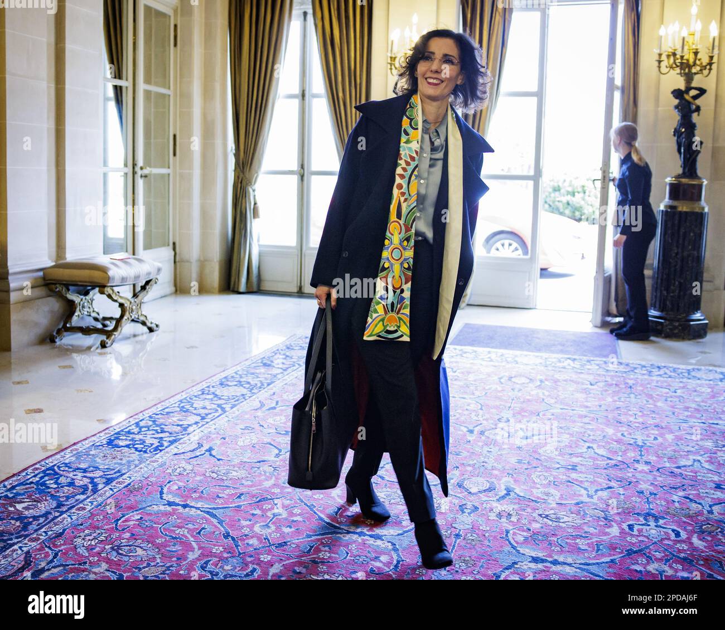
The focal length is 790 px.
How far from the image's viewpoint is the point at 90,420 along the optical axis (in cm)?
403

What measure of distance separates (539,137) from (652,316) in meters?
2.15

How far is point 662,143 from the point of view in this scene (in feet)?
23.5

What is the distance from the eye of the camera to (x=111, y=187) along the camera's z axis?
6.91 metres

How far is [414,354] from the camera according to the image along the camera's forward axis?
2.55 metres

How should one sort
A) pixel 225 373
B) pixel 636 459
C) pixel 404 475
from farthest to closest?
pixel 225 373
pixel 636 459
pixel 404 475

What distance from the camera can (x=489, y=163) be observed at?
7.99 metres

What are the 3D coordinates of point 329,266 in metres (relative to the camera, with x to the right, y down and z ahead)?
(-0.11, -0.16, 2.56)

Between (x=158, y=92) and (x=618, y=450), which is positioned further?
(x=158, y=92)

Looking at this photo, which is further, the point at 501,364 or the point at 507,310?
the point at 507,310

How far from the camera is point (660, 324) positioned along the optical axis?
6.70 metres

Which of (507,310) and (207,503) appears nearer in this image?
(207,503)

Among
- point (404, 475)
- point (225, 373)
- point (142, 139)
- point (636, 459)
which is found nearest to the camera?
point (404, 475)

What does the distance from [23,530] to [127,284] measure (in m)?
3.56

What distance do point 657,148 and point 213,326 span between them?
428 centimetres

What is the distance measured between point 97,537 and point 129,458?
83 cm

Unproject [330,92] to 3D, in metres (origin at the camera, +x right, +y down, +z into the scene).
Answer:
(-0.32, -2.27, 8.08)

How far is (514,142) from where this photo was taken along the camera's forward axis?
7.89m

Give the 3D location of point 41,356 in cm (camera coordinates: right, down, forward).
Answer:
(-218, 28, 538)

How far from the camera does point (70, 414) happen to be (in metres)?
4.11

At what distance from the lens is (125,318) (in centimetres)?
588

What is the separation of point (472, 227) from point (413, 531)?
43.1 inches

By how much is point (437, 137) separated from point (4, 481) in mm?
2155
